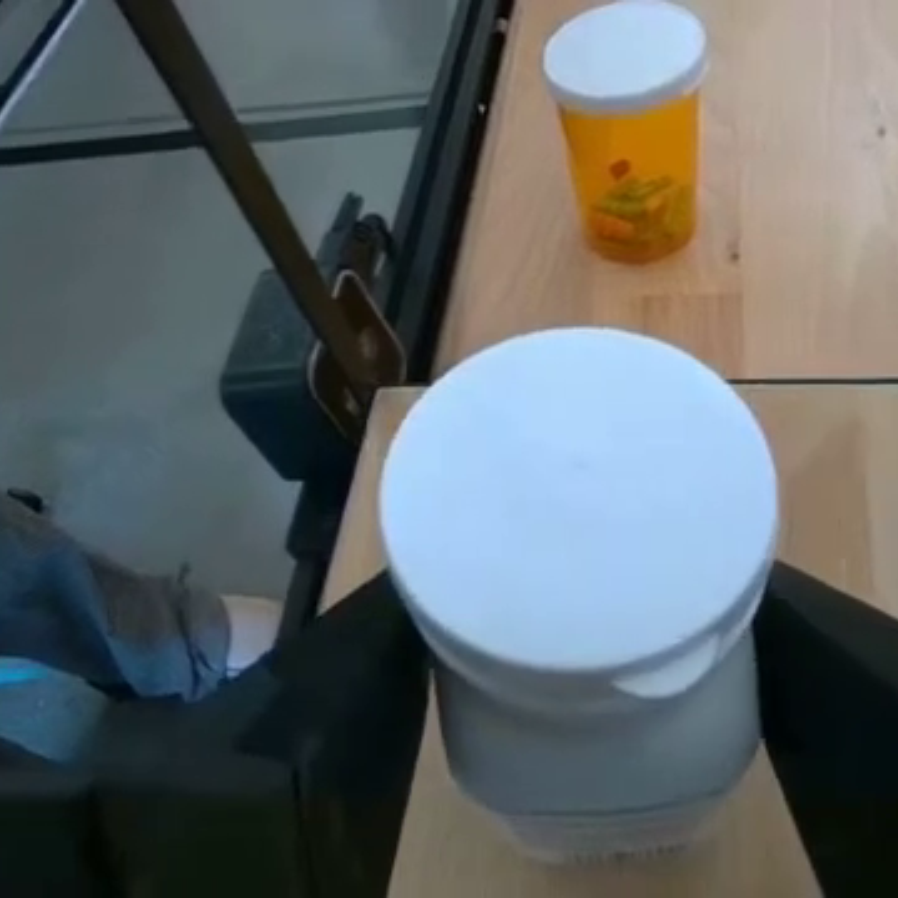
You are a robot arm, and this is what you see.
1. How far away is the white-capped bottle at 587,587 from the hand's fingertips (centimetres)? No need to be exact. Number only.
4
